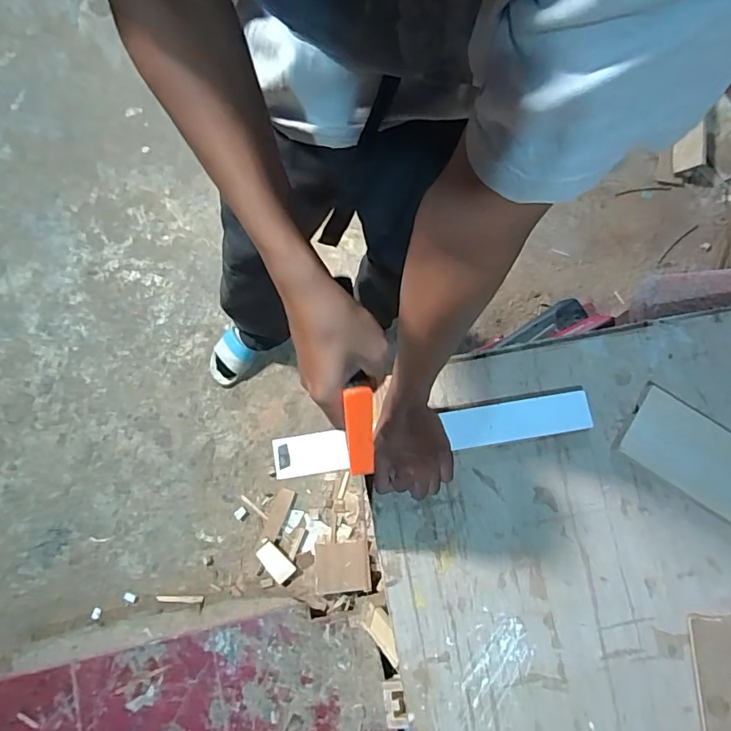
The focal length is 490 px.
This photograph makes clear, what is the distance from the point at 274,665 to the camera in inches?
42.26

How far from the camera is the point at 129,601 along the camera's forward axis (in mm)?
1177

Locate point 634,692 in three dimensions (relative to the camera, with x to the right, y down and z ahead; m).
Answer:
(0.309, 0.375, 0.562)

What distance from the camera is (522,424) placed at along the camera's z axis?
60.6 cm

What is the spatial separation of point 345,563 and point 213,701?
39.3cm

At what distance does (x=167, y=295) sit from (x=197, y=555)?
2.243 ft

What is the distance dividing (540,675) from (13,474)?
4.180 ft

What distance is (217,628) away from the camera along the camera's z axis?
42.87 inches

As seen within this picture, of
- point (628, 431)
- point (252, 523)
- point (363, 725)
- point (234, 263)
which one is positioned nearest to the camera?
point (628, 431)

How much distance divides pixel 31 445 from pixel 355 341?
1.239m

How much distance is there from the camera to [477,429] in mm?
598

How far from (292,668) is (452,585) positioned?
2.244 feet

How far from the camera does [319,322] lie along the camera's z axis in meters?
0.357

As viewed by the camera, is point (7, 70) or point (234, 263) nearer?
point (234, 263)

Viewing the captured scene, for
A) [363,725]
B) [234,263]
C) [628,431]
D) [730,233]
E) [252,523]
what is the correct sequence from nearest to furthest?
1. [628,431]
2. [234,263]
3. [363,725]
4. [252,523]
5. [730,233]

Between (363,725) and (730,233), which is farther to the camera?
(730,233)

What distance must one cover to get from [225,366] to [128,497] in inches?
15.95

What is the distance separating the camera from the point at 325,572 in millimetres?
1159

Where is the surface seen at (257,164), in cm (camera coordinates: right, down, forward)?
(-7.6, -14.0, 34.1)

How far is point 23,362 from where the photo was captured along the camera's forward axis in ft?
4.207

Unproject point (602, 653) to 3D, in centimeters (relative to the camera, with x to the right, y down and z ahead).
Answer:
(27.5, 33.4, 56.9)

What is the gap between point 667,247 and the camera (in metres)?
1.409

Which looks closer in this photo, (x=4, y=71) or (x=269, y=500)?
(x=269, y=500)
